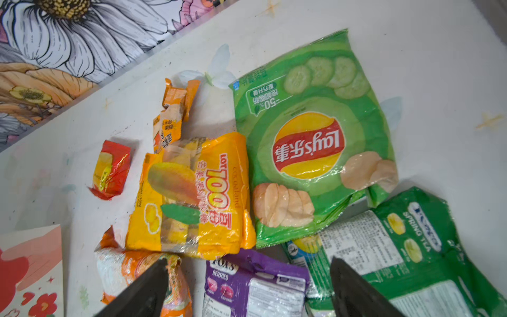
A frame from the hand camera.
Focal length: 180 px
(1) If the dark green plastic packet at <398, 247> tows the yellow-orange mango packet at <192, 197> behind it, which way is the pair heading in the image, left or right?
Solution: Right.
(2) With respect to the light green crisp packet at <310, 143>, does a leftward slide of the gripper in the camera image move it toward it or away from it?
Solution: Away from it.
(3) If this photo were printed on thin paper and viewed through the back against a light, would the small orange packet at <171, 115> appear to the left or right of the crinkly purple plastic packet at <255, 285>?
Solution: Right.
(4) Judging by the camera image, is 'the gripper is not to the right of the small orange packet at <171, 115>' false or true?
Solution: False.
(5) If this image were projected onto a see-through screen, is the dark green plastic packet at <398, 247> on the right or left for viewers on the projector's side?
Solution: Right.
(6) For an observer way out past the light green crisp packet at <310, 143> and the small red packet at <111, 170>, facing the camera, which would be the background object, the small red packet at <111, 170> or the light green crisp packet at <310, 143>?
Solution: The light green crisp packet.
